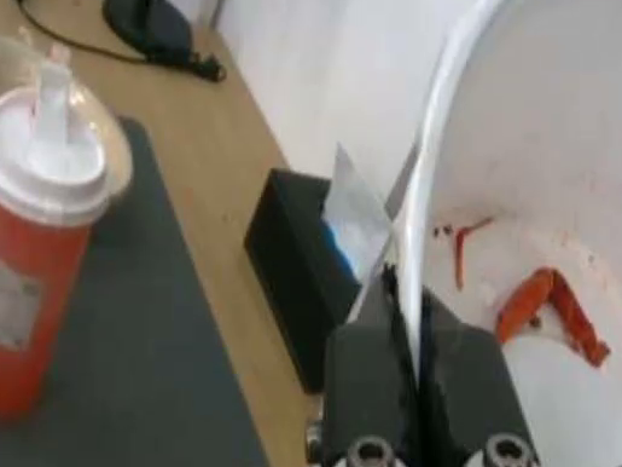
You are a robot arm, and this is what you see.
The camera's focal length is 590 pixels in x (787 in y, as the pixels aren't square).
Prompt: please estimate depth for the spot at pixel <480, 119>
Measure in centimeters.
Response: Looks like 19.1 cm.

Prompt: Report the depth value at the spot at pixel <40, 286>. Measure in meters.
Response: The depth is 0.429 m.

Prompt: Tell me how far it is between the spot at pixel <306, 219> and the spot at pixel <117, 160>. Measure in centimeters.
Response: 21.9 cm

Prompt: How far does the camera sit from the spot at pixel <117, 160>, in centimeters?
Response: Its depth is about 66.5 cm.

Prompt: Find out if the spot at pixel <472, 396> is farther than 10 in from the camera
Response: no

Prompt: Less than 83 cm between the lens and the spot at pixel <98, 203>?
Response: yes

